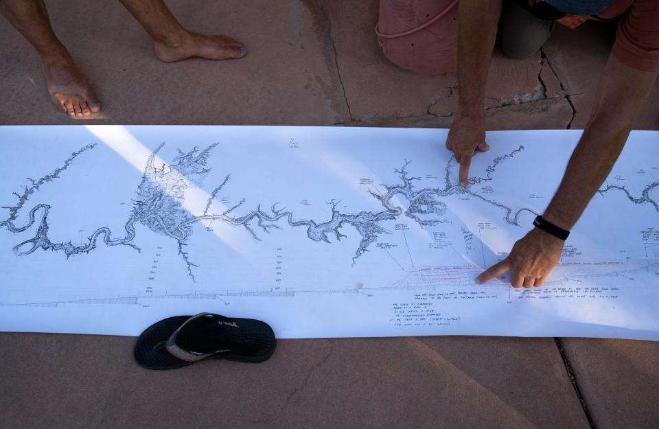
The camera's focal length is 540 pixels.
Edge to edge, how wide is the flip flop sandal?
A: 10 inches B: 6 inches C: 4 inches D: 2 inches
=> C
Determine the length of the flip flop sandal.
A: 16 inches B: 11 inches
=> B
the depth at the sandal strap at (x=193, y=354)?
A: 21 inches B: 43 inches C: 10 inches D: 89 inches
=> B
